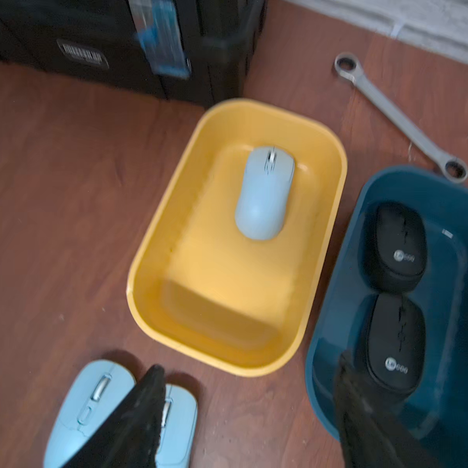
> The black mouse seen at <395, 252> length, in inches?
3.7 inches.
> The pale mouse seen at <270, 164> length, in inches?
4.2 inches.
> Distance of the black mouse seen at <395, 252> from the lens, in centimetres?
27.6 centimetres.
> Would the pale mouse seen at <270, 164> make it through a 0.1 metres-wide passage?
Yes.
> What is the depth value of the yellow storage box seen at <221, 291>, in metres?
0.293 metres.
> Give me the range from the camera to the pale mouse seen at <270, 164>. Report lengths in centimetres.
30.3 centimetres.
